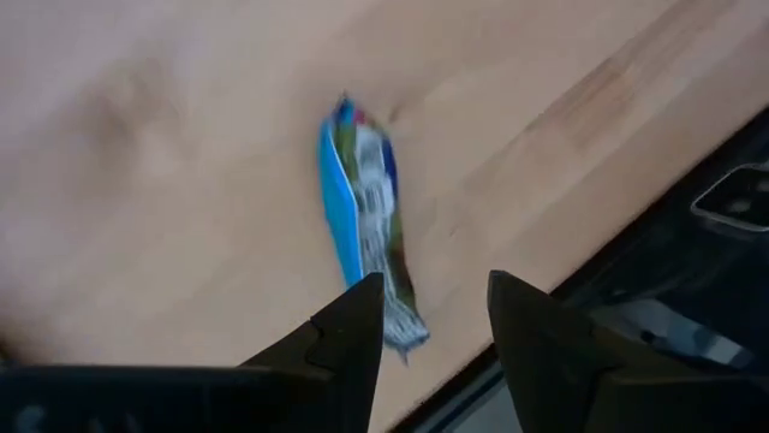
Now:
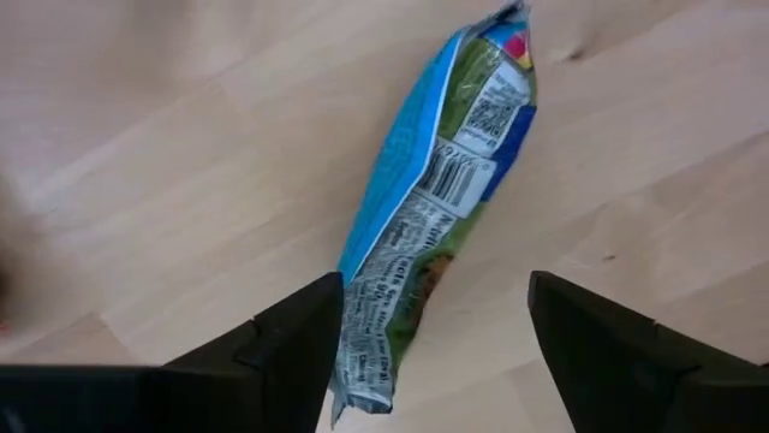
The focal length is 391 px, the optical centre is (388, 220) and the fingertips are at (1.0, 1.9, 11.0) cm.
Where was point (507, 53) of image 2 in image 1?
[357, 121]
